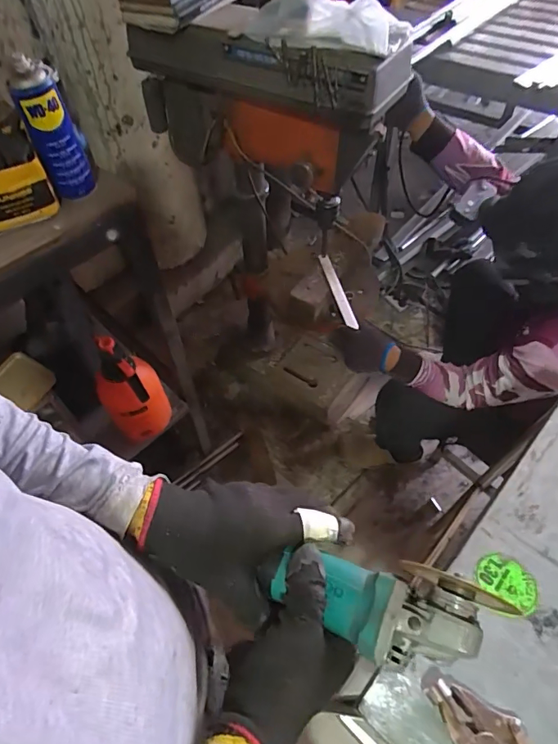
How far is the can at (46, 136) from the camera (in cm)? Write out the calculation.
Edge pixels: (18, 54), (82, 199)
Physical size: about 24.5 cm
Size in pixels = sqrt((82 - 18)^2 + (199 - 54)^2) = 158 px
Focal length: about 460 px
Distance from the camera = focal length * physical size / size in pixels = 460 * 24.5 / 158 = 71.3 cm
